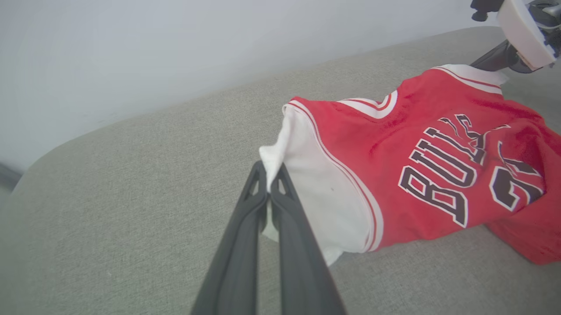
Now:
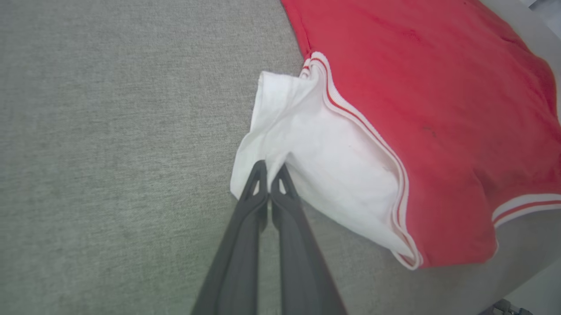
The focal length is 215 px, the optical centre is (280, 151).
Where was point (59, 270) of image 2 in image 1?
out of view
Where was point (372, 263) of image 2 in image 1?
out of view
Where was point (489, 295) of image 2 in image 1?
out of view
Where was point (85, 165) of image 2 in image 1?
out of view
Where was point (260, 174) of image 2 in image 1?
on the gripper
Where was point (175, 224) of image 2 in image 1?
out of view
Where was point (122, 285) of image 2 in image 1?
out of view
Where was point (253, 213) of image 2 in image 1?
on the gripper
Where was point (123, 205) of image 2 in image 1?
out of view
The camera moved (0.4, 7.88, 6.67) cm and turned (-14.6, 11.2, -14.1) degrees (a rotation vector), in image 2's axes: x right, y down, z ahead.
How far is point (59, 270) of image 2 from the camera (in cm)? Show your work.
Match in image 1: out of view, so can't triangulate
Depth ≈ 9.9 cm
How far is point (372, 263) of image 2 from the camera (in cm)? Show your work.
Match in image 1: out of view, so can't triangulate
Depth ≈ 13.9 cm
